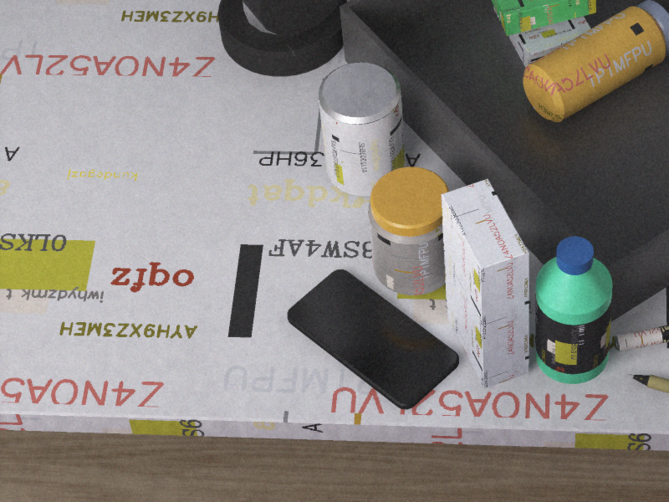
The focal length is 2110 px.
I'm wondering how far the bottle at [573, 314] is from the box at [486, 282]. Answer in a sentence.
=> The box at [486, 282] and the bottle at [573, 314] are 0.09 m apart.
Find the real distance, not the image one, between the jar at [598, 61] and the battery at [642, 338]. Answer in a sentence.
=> As the crow flies, the jar at [598, 61] to the battery at [642, 338] is 0.29 m.
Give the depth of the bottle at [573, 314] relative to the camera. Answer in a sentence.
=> From the lens, the bottle at [573, 314] is about 1.73 m away.
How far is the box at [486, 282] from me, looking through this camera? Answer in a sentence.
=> The box at [486, 282] sits 1.70 m from the camera.
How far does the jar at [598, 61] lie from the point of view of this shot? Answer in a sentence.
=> The z-distance from the camera to the jar at [598, 61] is 1.96 m.
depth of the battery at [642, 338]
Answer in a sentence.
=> Seen from the camera, the battery at [642, 338] lies at a depth of 1.82 m.
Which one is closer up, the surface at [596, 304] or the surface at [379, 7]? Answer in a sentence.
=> Comparing the surface at [596, 304] with the surface at [379, 7], the nearer to the camera is the surface at [596, 304].
